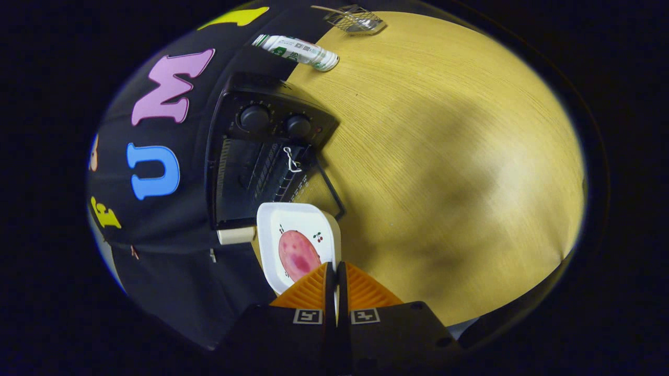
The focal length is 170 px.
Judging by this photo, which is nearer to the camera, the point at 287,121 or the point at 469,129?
the point at 469,129

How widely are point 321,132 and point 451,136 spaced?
186 millimetres

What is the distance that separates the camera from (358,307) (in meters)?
0.076

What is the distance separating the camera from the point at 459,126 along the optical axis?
5.59 inches

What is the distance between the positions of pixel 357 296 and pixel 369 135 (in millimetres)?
222

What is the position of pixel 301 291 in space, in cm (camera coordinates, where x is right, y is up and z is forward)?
(-2.5, -7.4, 9.5)

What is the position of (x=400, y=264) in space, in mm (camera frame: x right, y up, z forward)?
(88, -116, 218)

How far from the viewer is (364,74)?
0.693 ft

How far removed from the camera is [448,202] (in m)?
0.167

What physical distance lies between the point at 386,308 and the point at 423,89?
252 mm

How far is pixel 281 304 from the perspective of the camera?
0.077m

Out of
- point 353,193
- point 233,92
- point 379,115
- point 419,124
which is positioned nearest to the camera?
point 233,92

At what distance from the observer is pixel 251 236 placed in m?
0.575

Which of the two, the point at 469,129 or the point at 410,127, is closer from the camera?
the point at 469,129

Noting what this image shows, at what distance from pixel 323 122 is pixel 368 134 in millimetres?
71

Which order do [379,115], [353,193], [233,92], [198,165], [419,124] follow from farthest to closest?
[198,165]
[353,193]
[379,115]
[419,124]
[233,92]

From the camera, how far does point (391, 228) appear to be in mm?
224

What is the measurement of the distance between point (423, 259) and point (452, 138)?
0.177 metres

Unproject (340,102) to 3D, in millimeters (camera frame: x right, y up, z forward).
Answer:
(2, 182, 253)

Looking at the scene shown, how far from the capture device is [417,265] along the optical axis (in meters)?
0.200

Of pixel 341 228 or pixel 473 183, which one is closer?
pixel 473 183

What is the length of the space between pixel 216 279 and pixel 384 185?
2.737 feet

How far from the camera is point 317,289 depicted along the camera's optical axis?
100 millimetres
